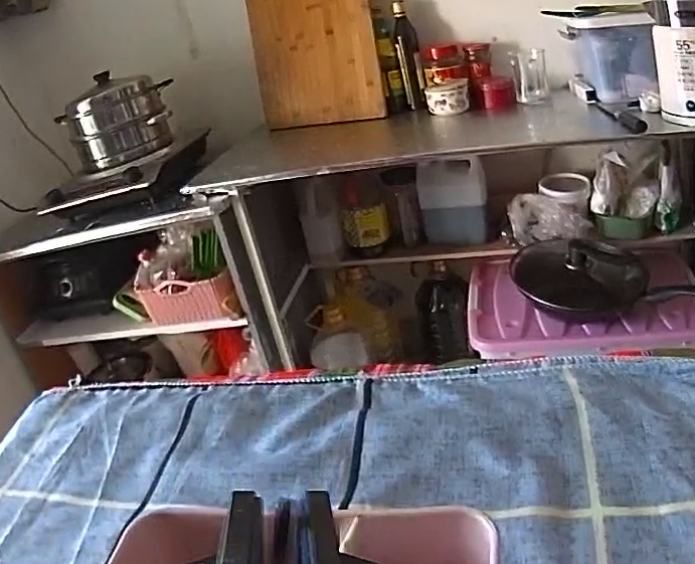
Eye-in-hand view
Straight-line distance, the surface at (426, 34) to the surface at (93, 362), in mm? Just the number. 1258
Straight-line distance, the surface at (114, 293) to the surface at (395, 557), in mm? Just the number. 1362
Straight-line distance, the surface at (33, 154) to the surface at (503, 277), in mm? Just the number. 1314
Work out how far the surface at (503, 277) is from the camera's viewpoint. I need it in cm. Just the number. 143.2
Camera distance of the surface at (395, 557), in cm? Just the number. 22.1
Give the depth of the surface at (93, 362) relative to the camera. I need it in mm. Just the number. 1647
